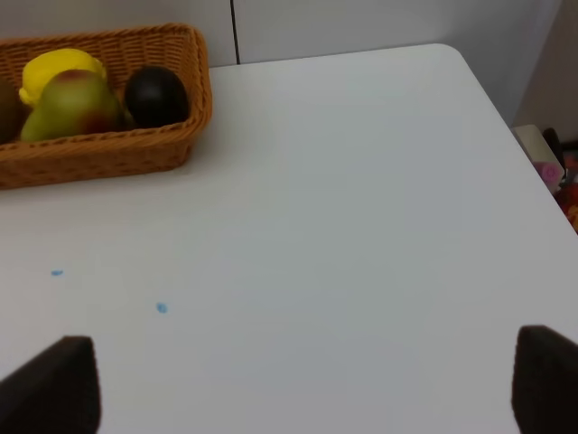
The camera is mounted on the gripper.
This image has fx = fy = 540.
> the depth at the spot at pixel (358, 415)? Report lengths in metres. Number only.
0.385
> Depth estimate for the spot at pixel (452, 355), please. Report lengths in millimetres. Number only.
414
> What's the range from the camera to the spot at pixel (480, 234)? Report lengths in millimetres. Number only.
494
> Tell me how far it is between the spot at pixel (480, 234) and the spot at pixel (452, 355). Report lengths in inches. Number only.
5.1
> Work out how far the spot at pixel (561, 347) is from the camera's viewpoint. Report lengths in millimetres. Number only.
103
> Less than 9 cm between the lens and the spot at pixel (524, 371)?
Nope
